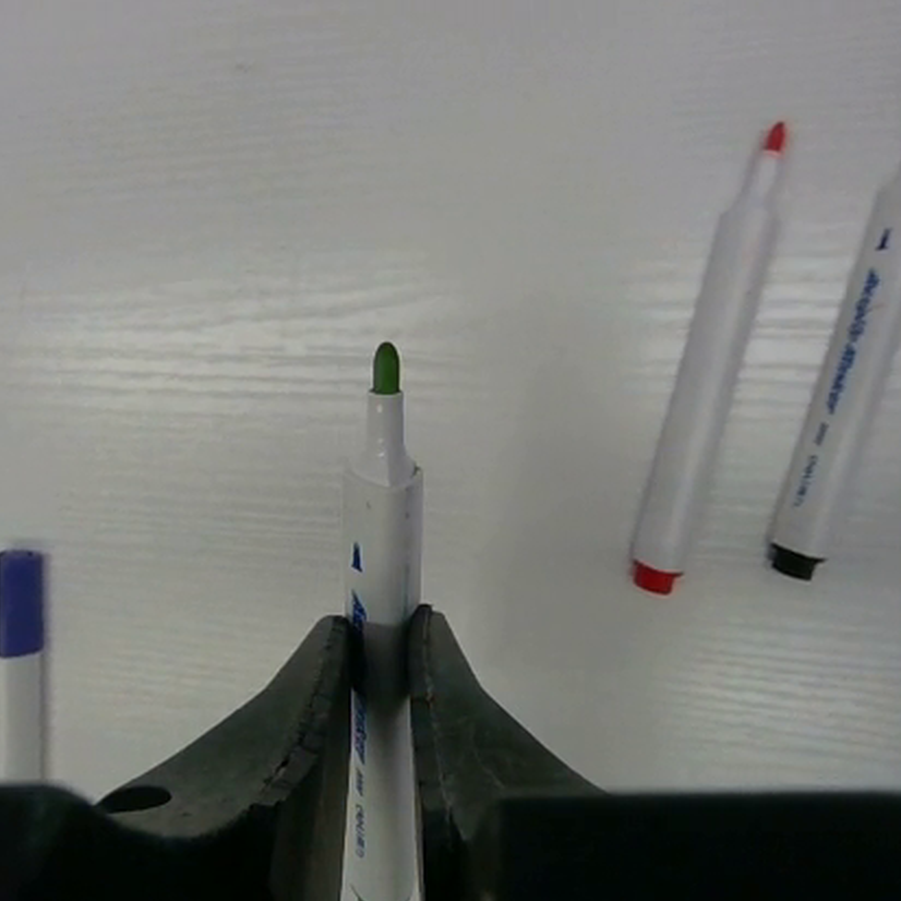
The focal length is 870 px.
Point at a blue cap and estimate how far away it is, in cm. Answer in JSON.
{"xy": [20, 566], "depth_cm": 24.9}
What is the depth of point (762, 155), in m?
0.197
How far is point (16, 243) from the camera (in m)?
0.236
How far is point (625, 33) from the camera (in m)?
0.200
